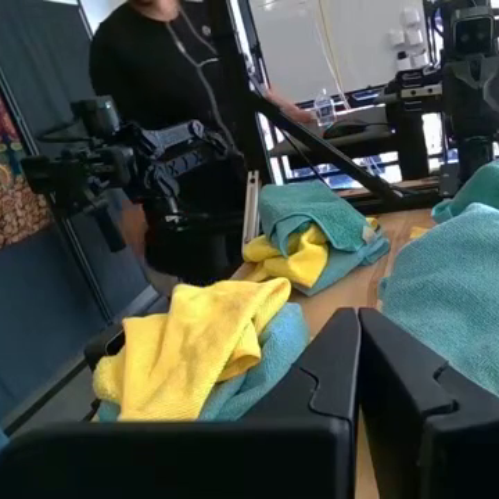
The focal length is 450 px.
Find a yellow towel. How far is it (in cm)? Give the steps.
Pixel: (191, 347)
Edges: (119, 405), (257, 283)
Apparent span = sqrt((257 - 119)^2 + (405 - 283)^2) = 184 px
Real span: about 14.8 cm
Depth = focal length * real span / apparent span = 450 * 14.8 / 184 = 36.2 cm
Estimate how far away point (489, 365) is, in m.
0.261
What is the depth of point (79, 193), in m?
0.618
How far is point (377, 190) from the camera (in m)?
0.767
